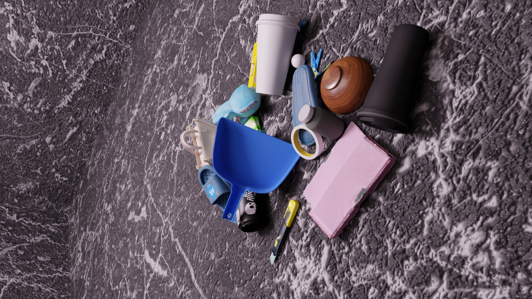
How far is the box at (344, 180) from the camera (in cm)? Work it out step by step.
Opposite edges: (373, 140), (313, 220)
Real size across the line of sight ≈ 23.1 cm
Size in the image = √((373 - 313)² + (220 - 140)²) = 100 px
Focal length ≈ 380 px
Distance = focal length · real size / size in the image = 380 · 23.1 / 100 = 87.8 cm
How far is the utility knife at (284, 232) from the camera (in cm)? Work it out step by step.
Opposite edges: (295, 200), (271, 264)
Real size across the line of sight ≈ 18.3 cm
Size in the image = √((295 - 271)² + (264 - 200)²) = 68 px
Distance = focal length · real size / size in the image = 380 · 18.3 / 68 = 102.3 cm
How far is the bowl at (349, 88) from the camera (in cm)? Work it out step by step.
Opposite edges: (346, 56), (346, 114)
Real size across the line of sight ≈ 14.0 cm
Size in the image = 114 - 56 = 58 px
Distance = focal length · real size / size in the image = 380 · 14.0 / 58 = 91.7 cm
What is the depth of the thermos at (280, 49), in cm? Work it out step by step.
Opposite edges: (278, 14), (271, 94)
Real size across the line of sight ≈ 24.0 cm
Size in the image = √((278 - 271)² + (94 - 14)²) = 80 px
Distance = focal length · real size / size in the image = 380 · 24.0 / 80 = 114.0 cm
